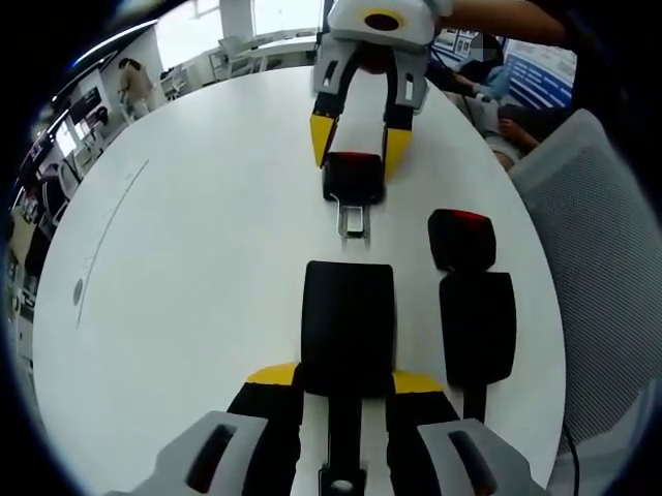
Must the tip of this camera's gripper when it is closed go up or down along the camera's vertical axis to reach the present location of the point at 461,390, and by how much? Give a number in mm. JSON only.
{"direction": "down", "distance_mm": 33}

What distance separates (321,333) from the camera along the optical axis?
10.7cm

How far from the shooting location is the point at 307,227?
181 mm

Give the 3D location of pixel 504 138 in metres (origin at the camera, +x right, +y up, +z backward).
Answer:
(0.780, 0.599, -0.696)

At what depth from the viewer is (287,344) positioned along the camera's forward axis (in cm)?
14.1

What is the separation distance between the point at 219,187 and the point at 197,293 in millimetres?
121

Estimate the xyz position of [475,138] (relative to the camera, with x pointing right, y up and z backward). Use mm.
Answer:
(221, 207, -267)

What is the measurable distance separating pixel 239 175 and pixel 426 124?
0.28 meters

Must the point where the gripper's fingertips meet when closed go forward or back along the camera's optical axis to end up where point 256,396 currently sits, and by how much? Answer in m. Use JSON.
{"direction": "back", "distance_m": 0.043}

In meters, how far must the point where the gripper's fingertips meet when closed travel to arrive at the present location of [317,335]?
0.03

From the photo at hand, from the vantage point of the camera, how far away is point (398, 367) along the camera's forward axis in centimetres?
13.5

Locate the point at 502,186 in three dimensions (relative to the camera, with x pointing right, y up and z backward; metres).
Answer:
(0.214, 0.103, -0.218)

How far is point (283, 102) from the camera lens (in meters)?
0.30

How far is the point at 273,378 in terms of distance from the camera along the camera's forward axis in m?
0.09

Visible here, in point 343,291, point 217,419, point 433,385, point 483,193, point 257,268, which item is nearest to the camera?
point 217,419

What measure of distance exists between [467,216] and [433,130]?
0.20 metres

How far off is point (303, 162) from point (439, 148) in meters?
0.18

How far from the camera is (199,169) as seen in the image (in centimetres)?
22.1

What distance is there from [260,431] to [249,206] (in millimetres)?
188

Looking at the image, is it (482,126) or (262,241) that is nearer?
(262,241)

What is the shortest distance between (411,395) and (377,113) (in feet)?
1.16

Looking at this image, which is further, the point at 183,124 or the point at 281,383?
the point at 183,124

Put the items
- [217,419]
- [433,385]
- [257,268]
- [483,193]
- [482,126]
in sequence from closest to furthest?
1. [217,419]
2. [433,385]
3. [257,268]
4. [483,193]
5. [482,126]

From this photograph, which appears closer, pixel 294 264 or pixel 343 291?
pixel 343 291

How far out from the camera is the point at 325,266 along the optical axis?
12.1 cm

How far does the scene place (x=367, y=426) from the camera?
11.7 cm

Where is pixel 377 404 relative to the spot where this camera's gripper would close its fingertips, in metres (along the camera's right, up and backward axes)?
(0.021, -0.035, -0.008)
